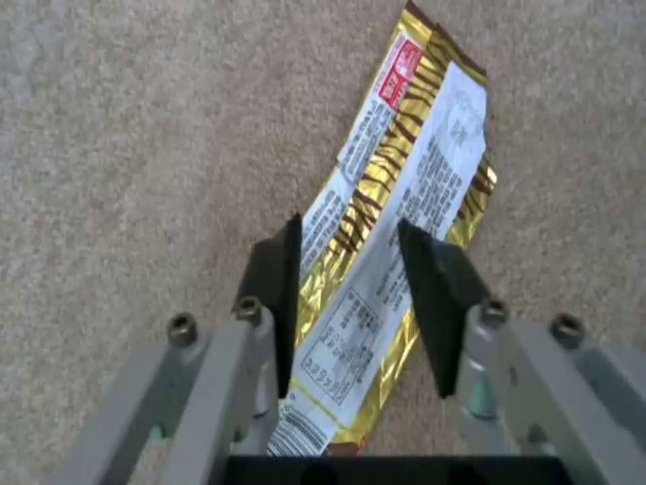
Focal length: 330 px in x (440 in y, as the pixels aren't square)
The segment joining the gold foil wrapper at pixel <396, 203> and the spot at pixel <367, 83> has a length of 56 millimetres.
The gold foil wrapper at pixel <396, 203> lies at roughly 158 millimetres from the camera.
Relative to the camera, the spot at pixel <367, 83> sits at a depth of 179 millimetres.
